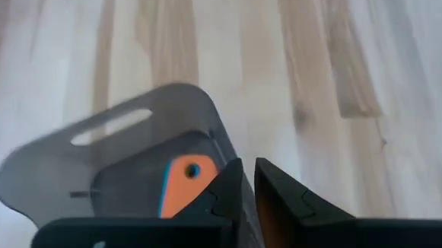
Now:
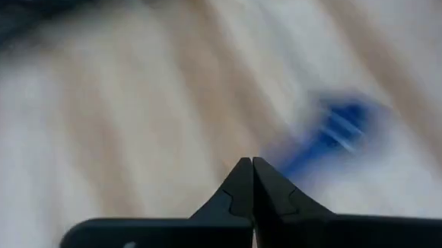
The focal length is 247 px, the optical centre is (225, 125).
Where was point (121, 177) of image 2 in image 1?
[200, 68]
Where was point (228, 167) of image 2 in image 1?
[317, 97]
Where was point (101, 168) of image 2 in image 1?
[180, 52]
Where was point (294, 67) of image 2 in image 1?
[413, 28]
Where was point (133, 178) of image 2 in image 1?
[213, 73]
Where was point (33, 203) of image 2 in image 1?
[94, 61]
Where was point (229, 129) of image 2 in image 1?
[328, 62]
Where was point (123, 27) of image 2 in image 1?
out of view
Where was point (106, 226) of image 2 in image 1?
on the gripper
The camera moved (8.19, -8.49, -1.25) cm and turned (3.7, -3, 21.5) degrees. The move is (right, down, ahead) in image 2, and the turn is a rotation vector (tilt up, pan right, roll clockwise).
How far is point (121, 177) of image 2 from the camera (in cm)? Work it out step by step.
Match in image 1: (200, 68)
Lens distortion: small
Corrected for the turn = (200, 68) rotated by (-3.7, 3, -21.5) degrees = (197, 95)
Parallax in y = 95 − 177 = -82 px
Pixels from centre = 95 − 125 = -30 px
Depth = (focal length × move down − pixels from centre × move ahead) ÷ parallax = (247 × (-8.49) − (-30) × (-1.25)) ÷ (-82) = (-2097.03 − 37.5) ÷ (-82) = -2134.53 ÷ (-82) = 26.0 cm
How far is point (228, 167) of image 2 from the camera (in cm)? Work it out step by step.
Match in image 1: (317, 97)
Lens distortion: small
Corrected for the turn = (317, 97) rotated by (-3.7, 3, -21.5) degrees = (317, 78)
Parallax in x = 317 − 228 = 89 px
Pixels from centre = 317 − 225 = 92 px
Depth = (focal length × move right − pixels from centre × move ahead) ÷ parallax = (247 × 8.19 − 92 × (-1.25)) ÷ 89 = (2022.93 − (-115)) ÷ 89 = 2137.93 ÷ 89 = 24.0 cm
